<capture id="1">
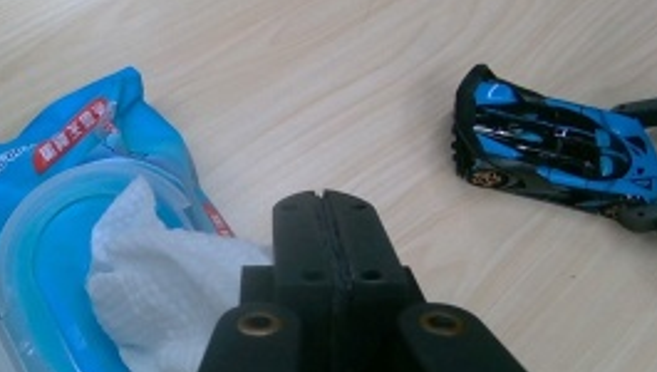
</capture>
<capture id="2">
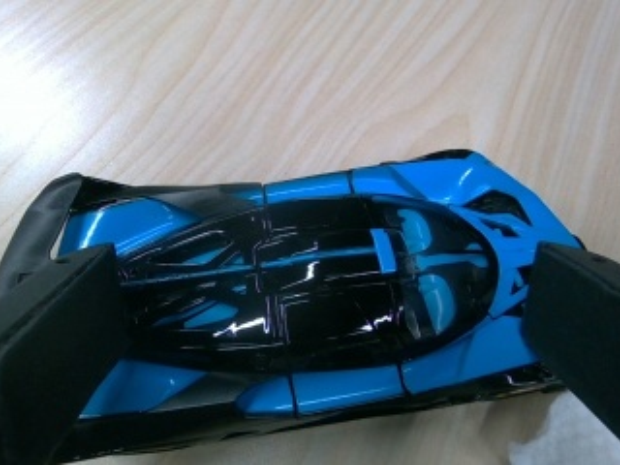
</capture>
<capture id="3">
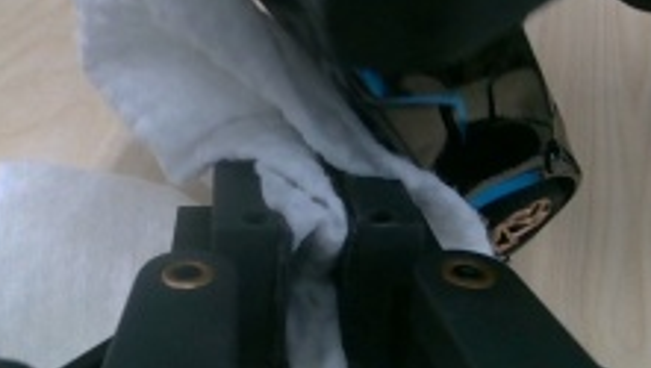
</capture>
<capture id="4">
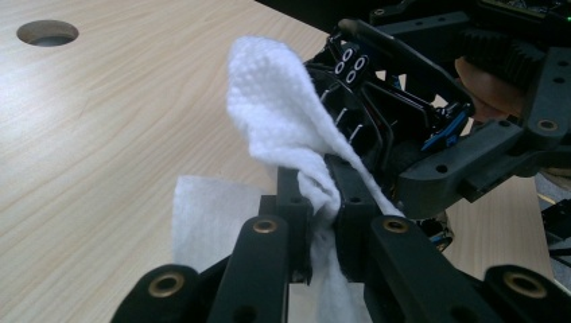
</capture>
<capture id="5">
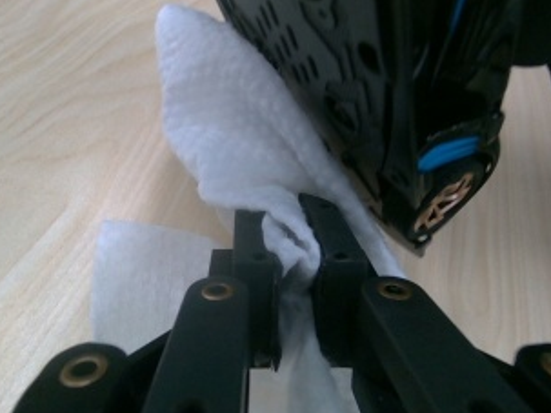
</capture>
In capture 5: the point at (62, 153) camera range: 13.8 cm
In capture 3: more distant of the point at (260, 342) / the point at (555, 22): the point at (555, 22)
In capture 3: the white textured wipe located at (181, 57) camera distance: 11.6 cm
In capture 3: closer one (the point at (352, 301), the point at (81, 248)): the point at (352, 301)
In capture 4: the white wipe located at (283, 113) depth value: 11.3 cm
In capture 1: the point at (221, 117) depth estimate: 32.0 cm
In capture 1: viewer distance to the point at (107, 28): 32.5 cm
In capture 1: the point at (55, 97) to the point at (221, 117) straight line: 9.6 cm
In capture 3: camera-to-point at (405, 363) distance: 8.2 cm
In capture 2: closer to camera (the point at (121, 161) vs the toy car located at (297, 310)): the toy car located at (297, 310)
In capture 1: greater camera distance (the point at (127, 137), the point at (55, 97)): the point at (55, 97)
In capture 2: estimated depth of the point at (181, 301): 9.4 cm
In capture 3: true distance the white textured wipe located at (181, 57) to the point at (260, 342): 5.8 cm
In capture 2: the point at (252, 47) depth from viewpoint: 18.3 cm
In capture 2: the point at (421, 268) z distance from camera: 10.8 cm
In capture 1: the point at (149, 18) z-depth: 33.6 cm
